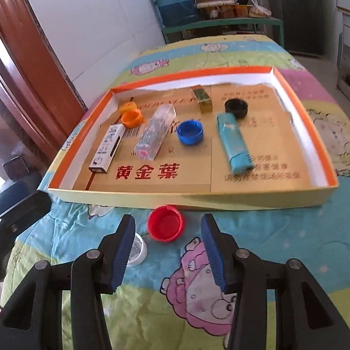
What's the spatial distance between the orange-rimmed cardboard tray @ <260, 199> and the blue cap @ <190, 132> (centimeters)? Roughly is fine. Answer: 12 cm.
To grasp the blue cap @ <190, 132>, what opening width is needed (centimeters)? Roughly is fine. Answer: 3 cm.
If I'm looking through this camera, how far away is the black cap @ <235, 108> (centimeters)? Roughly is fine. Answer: 21 cm.
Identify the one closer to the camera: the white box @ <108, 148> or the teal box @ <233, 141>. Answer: The teal box.
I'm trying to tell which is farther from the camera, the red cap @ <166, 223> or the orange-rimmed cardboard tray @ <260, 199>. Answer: The red cap.
